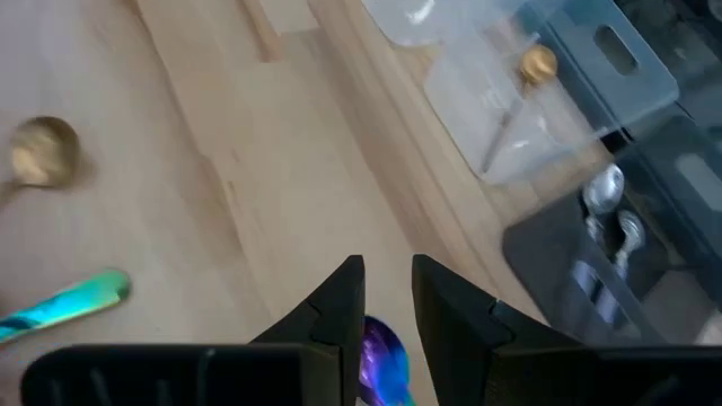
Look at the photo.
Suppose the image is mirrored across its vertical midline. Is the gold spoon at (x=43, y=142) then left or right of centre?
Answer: right
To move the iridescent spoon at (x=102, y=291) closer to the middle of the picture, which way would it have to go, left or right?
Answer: right
